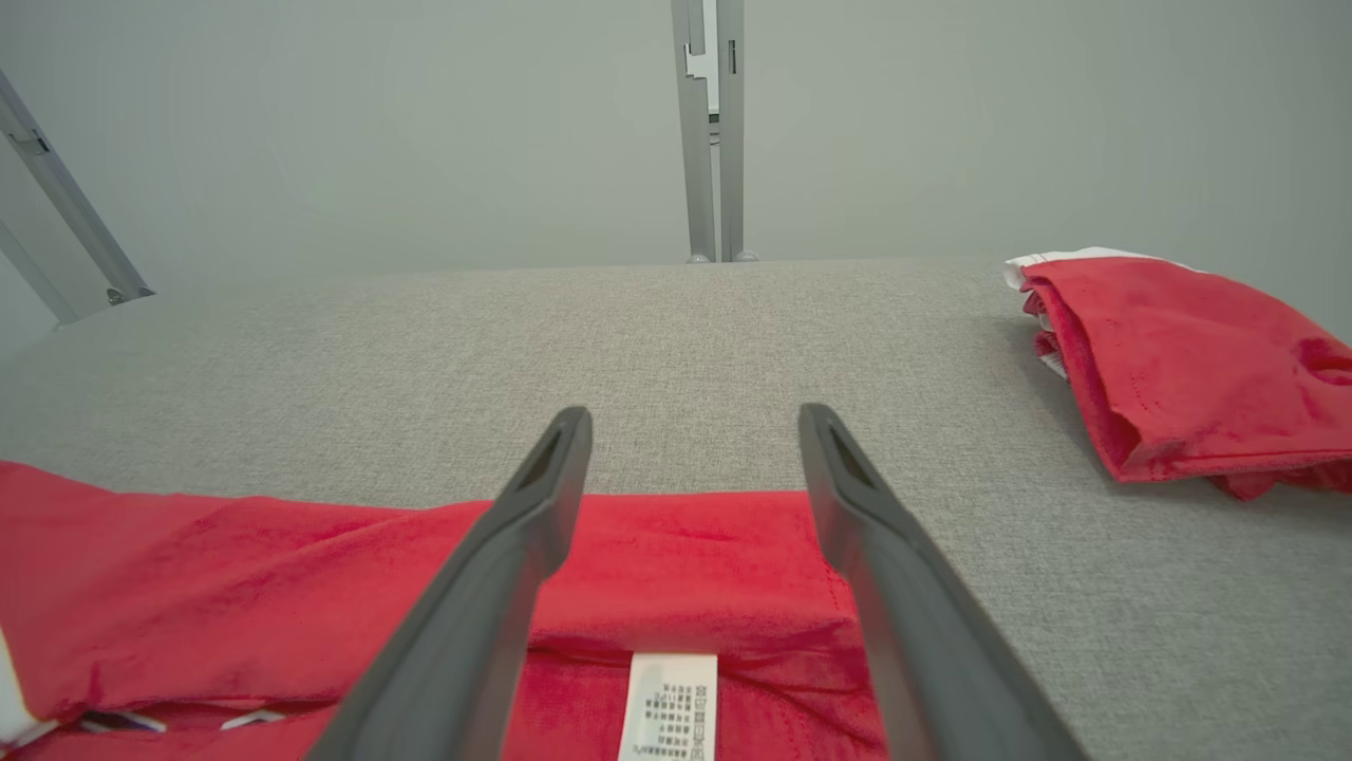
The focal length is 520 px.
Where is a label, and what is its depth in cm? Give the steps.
Pixel: (665, 708)
Edge pixels: (626, 706), (716, 708)
Size in pixels = sqrt((716 - 626)^2 + (708 - 706)^2) = 90 px
True size ≈ 2.6 cm
Depth = focal length * true size / size in pixels = 520 * 2.6 / 90 = 15.0 cm
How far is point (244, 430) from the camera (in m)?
0.291
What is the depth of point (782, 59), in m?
0.607
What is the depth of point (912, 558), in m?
0.071
